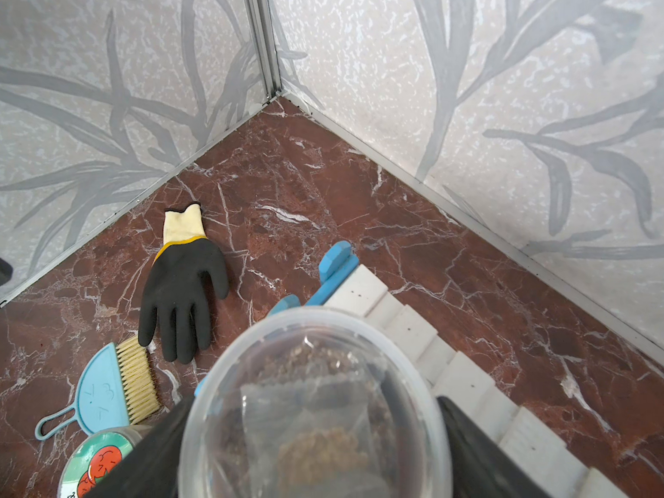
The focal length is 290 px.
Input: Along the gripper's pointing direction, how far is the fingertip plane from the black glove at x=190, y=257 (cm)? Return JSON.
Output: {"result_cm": 33.6}
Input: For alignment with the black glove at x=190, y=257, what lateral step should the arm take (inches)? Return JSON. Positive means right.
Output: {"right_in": -7.8}
